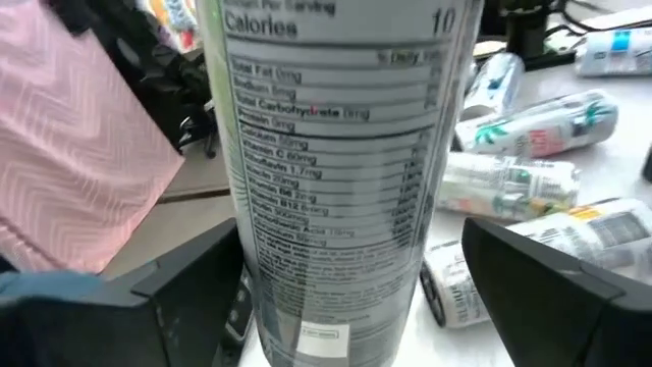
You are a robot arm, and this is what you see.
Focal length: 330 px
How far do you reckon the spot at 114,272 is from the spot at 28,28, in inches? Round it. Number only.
48

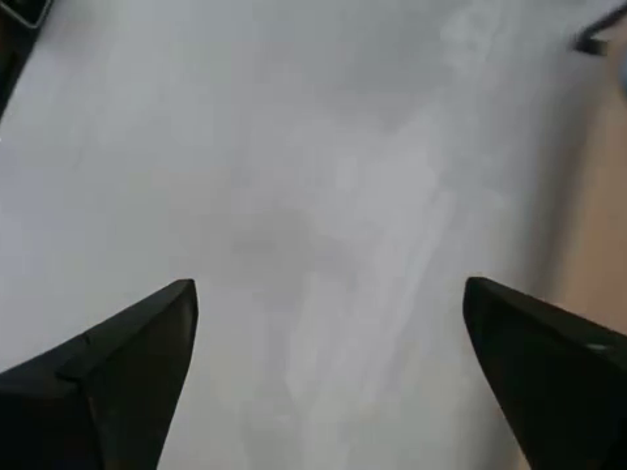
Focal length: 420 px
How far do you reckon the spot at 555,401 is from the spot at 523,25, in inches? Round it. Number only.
13

